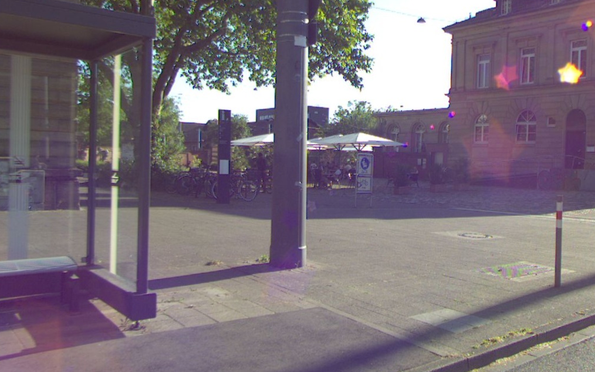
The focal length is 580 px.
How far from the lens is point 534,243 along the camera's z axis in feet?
35.0

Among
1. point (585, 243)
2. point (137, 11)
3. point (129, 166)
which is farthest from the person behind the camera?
point (129, 166)

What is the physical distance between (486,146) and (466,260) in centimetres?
3030

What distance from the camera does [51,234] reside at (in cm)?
956

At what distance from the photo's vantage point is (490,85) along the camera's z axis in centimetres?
3630

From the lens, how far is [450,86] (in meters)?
39.0

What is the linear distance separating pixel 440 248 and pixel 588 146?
2564 centimetres

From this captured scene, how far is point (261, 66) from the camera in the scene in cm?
3235

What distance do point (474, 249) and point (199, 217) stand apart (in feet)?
19.2

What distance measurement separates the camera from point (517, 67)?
34713 millimetres

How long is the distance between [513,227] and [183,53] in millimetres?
19285

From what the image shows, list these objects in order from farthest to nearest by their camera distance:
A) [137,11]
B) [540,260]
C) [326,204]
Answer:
[326,204] > [540,260] > [137,11]

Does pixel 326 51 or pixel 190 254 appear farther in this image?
pixel 326 51

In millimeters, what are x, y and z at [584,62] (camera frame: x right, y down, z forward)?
(16208, -6694, 31445)

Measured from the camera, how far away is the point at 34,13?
4.29 meters

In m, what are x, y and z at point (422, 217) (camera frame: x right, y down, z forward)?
(3.26, 0.78, 14.88)

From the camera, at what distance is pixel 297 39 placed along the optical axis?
24.8 ft

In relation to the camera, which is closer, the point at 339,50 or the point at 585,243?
the point at 585,243

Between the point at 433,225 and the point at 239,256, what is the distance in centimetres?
640

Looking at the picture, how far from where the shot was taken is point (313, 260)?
795 centimetres

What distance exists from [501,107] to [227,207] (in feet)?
83.7

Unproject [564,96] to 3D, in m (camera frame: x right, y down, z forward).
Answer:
(15.30, -4.92, 32.04)

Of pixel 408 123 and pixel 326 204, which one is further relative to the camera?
pixel 408 123
